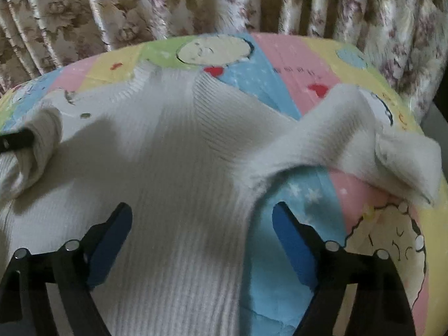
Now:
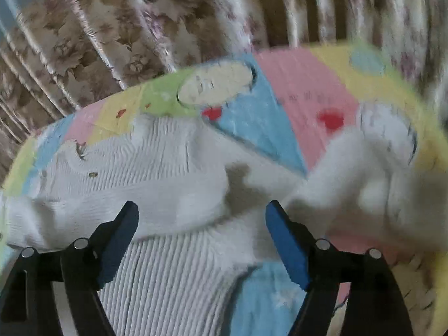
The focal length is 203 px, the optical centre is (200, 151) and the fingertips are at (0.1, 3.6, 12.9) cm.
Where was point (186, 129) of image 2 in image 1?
[191, 77]
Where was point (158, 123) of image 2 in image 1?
[162, 72]
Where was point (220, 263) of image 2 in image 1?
[238, 184]
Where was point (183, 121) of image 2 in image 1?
[187, 71]
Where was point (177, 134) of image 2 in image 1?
[182, 80]
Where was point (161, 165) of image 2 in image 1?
[167, 105]
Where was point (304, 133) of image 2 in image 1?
[298, 95]
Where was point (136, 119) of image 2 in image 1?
[140, 67]
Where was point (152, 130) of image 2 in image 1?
[155, 77]
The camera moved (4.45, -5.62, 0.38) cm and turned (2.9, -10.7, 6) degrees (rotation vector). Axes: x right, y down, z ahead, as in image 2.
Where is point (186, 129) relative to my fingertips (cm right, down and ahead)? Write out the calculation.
Match in image 1: (191, 77)
Lens distortion: too large to triangulate
Depth ~ 25.2 cm
Right of the camera = (x - centre x) * depth / focal length = (186 - 200) * 25.2 / 203 = -1.7 cm
Down from the camera = (y - centre y) * depth / focal length = (129 - 151) * 25.2 / 203 = -2.7 cm
Offset = (right, down, depth) - fingertips = (-1.7, -2.7, 25.2) - (0.1, 3.6, 12.9) = (-1.8, -6.3, 12.3) cm
Would closing now pinch that exact spot? no
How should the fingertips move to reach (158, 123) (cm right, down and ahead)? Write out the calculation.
Match in image 1: (162, 72)
Lens distortion: too large to triangulate
Depth ~ 27.9 cm
Right of the camera = (x - centre x) * depth / focal length = (158 - 200) * 27.9 / 203 = -5.8 cm
Down from the camera = (y - centre y) * depth / focal length = (123 - 151) * 27.9 / 203 = -3.8 cm
Offset = (right, down, depth) - fingertips = (-5.8, -3.8, 27.9) - (0.1, 3.6, 12.9) = (-5.9, -7.4, 15.0) cm
Would closing now pinch that exact spot? no
